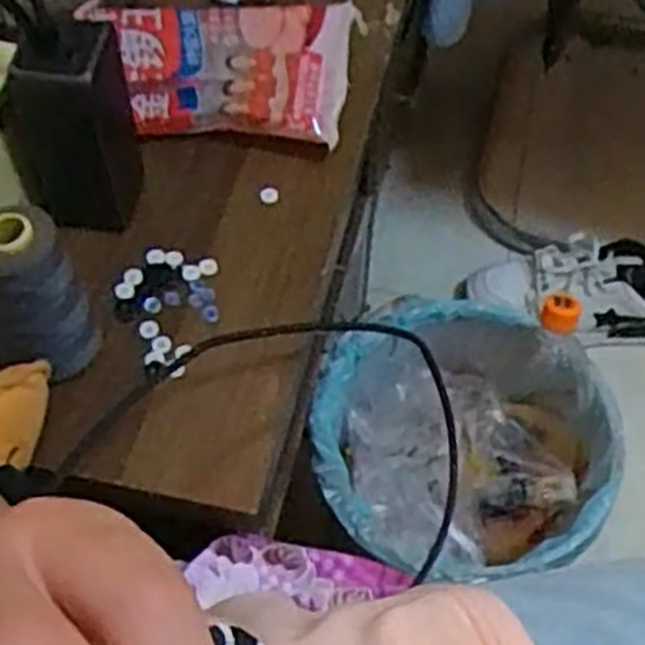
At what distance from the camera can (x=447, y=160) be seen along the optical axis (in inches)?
52.71

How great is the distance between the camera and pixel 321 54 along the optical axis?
62.8 centimetres

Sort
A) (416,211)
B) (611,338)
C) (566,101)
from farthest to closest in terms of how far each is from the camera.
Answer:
(566,101) → (416,211) → (611,338)

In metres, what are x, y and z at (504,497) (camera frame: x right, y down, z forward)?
(0.152, 0.146, 0.784)

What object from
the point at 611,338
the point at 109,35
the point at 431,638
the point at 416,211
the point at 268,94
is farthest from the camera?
the point at 416,211

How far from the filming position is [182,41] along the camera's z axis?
63.1cm

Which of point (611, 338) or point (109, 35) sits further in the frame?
point (611, 338)

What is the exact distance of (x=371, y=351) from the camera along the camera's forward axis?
808mm

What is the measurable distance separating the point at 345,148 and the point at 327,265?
0.286ft

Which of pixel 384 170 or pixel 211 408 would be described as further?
pixel 384 170

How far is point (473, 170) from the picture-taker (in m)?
1.317

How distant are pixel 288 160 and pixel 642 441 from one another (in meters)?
0.680

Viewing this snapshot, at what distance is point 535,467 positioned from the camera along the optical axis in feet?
2.562

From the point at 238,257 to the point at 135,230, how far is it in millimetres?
69

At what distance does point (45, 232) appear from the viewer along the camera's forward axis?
1.575 feet

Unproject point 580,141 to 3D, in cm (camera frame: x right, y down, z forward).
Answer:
(41.1, -28.7, 149.9)

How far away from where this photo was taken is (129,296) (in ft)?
1.928

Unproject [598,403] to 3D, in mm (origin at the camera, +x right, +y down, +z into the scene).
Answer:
(233, 69, 792)

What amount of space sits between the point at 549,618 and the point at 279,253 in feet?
0.989

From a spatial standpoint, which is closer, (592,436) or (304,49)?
(304,49)

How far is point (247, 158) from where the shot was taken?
2.091 feet

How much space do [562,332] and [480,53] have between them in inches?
24.14

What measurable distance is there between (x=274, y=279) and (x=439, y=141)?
0.789m
